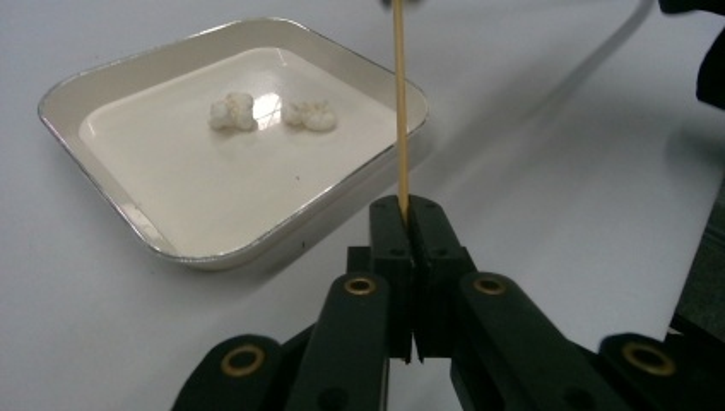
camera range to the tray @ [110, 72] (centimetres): 19.9
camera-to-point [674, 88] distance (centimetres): 25.0
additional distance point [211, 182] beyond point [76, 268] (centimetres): 3.0
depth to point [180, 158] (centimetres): 18.0
